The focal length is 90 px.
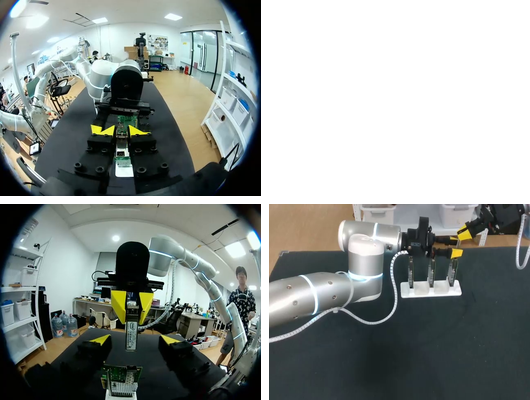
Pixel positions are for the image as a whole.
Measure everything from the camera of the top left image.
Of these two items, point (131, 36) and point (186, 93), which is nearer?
point (186, 93)

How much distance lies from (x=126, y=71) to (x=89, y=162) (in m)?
0.148

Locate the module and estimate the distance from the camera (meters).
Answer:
(121, 139), 0.100 meters

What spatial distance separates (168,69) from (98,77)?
4.278 metres

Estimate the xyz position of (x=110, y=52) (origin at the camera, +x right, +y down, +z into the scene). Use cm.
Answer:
(-71.0, -207.6, 374.9)

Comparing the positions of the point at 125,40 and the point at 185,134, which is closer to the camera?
the point at 185,134

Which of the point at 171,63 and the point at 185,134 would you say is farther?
the point at 171,63

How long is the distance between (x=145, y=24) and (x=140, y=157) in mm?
4647

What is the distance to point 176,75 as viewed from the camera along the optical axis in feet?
10.155

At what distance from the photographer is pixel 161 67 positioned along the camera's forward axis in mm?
3634

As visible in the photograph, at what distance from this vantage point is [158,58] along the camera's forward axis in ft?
12.353

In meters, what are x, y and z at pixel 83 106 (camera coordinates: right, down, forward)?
(-0.289, 0.075, 0.548)

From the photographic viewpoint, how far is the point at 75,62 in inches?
17.26

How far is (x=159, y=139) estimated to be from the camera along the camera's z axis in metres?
0.306

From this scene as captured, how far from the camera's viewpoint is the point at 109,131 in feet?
0.307

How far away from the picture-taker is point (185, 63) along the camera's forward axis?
11.366ft

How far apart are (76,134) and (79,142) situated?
5.9 cm

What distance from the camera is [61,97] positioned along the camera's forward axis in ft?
6.853
